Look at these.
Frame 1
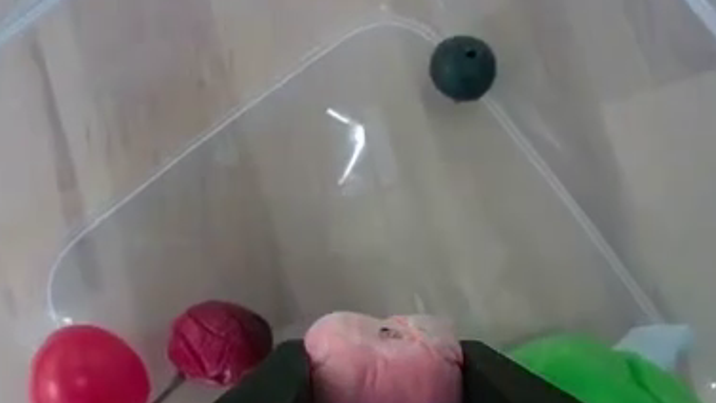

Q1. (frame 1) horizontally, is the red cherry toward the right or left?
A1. left

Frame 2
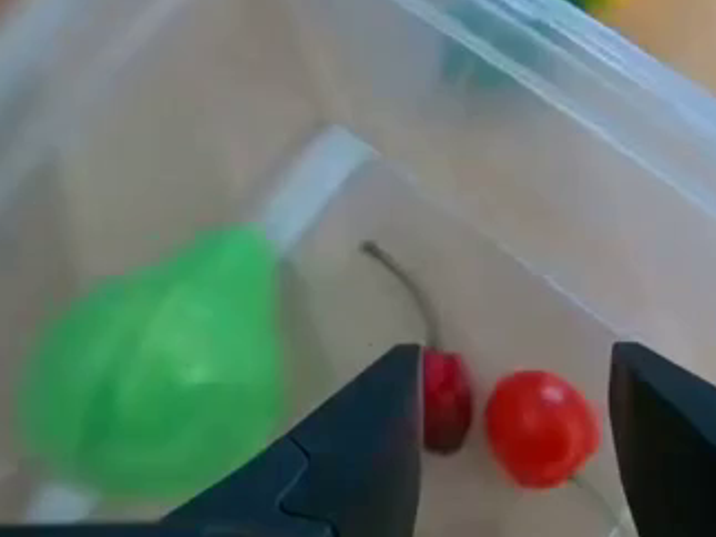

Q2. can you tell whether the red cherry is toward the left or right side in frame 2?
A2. right

